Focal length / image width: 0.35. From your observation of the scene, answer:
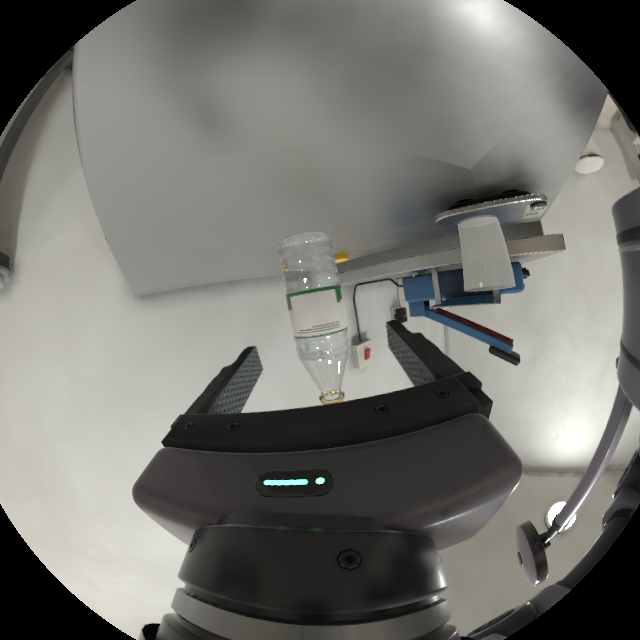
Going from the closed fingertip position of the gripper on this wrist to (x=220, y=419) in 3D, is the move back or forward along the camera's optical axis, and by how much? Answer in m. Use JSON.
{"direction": "back", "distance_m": 0.112}

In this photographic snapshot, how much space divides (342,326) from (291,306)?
5.9cm

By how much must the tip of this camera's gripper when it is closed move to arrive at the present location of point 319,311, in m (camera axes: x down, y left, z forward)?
(-0.031, 0.002, 0.042)

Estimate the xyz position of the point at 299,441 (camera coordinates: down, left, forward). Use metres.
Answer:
(0.035, 0.006, 0.057)

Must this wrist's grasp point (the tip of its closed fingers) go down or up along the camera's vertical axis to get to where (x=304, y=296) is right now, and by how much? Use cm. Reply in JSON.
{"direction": "up", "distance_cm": 4.7}

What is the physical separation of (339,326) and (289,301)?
60 millimetres

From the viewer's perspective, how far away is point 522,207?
0.119 m

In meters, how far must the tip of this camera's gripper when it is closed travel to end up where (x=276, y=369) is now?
0.395

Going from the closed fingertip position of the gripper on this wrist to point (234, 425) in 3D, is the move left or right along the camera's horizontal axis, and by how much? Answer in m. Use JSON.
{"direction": "left", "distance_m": 0.031}

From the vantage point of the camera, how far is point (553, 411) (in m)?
0.872

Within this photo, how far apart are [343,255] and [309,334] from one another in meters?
0.209

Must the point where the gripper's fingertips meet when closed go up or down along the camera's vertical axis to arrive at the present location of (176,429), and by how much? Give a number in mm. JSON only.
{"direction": "down", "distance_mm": 20}

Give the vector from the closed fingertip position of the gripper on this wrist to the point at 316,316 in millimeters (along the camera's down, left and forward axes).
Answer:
(-26, 5, 43)

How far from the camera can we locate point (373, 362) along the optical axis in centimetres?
83.7

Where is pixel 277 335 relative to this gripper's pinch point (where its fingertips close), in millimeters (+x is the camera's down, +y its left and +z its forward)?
(16, 109, 371)

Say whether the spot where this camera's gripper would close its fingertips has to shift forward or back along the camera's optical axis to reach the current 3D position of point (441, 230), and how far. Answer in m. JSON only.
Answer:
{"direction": "forward", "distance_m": 0.101}

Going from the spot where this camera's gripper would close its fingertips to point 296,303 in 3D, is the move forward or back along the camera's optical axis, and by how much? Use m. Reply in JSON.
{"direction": "forward", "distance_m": 0.047}

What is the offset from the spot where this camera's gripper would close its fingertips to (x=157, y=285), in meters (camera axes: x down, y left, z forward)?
(-0.080, 0.273, 0.115)

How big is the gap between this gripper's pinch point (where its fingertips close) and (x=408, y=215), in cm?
16.6

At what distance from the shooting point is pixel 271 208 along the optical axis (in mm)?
148
